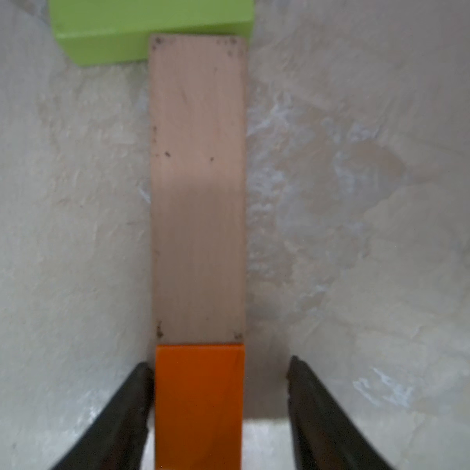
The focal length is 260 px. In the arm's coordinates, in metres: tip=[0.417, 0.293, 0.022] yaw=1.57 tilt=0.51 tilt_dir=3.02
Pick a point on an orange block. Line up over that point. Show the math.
Orange block: at (197, 371)
Where the gripper would land: (222, 384)
Error right in the picture ~ -0.009 m
Error up in the picture ~ 0.009 m
Picture right, in the arm's axes = (cos(yaw), sin(yaw)) = (cos(1.57), sin(1.57)) = (0.001, 1.000)
Picture up, in the arm's axes = (-sin(yaw), cos(yaw)) = (-1.000, 0.001)
Move = error right * picture right + error up * picture up = -0.009 * (0.001, 1.000) + 0.009 * (-1.000, 0.001) = (-0.009, -0.009) m
New position = tip + move = (0.417, 0.293) + (-0.009, -0.009) = (0.408, 0.284) m
Distance to move = sqrt((-0.009)**2 + (-0.009)**2) = 0.013 m
Already lined up (within 0.02 m)? 0.013 < 0.02, so yes
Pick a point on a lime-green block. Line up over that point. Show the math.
Lime-green block: at (101, 30)
Where the gripper would land: (222, 384)
Error right in the picture ~ -0.038 m
Error up in the picture ~ 0.105 m
Picture right, in the arm's axes = (cos(yaw), sin(yaw)) = (cos(1.57), sin(1.57)) = (0.001, 1.000)
Picture up, in the arm's axes = (-sin(yaw), cos(yaw)) = (-1.000, 0.001)
Move = error right * picture right + error up * picture up = -0.038 * (0.001, 1.000) + 0.105 * (-1.000, 0.001) = (-0.105, -0.038) m
New position = tip + move = (0.417, 0.293) + (-0.105, -0.038) = (0.312, 0.255) m
Distance to move = sqrt((-0.105)**2 + (-0.038)**2) = 0.112 m
Already lined up (within 0.02 m)? 0.112 >= 0.02, so no
